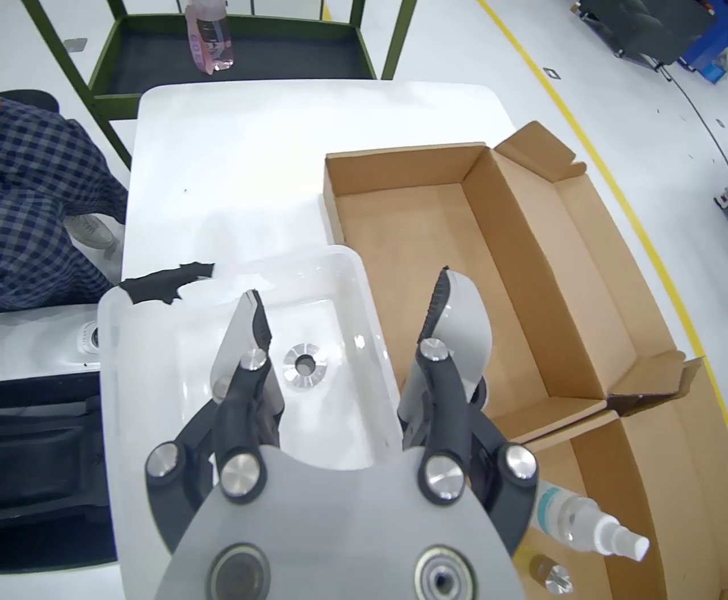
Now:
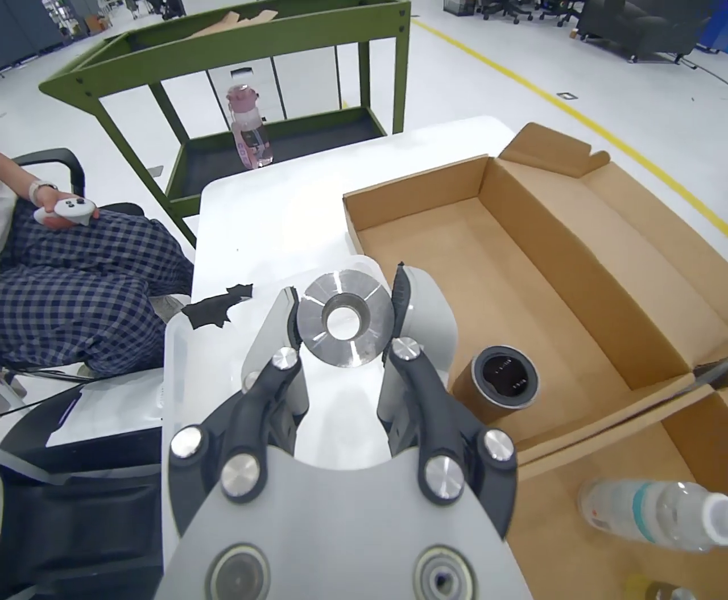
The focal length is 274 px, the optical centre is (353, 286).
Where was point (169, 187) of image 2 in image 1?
[94, 77]
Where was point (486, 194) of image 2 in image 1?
[470, 183]
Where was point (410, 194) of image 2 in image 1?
[397, 167]
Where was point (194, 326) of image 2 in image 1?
[135, 301]
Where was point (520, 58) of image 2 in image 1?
[519, 16]
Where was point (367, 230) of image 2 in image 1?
[345, 197]
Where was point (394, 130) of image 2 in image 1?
[385, 74]
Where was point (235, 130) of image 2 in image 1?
[189, 16]
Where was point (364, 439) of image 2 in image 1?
[318, 420]
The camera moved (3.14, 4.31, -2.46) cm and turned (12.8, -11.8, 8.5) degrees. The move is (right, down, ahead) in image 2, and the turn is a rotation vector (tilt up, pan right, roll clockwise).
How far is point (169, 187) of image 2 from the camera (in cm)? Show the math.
In image 1: (94, 77)
Lens distortion: too large to triangulate
Estimated depth ≈ 71.8 cm
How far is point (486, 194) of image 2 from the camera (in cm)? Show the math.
In image 1: (470, 183)
Lens distortion: small
With the camera's turn undone = (470, 183) rotated by (-12.8, 11.8, -8.5) degrees = (520, 220)
Parallax in x = 520 - 486 = 34 px
Pixels from centre = 520 - 353 = 167 px
Depth = (focal length · move right - pixels from centre · move ahead) / parallax = (274 · 3.14 - 167 · (-2.46)) / 34 = (860.36 - (-410.82)) / 34 = 1271.18 / 34 = 37.4 cm
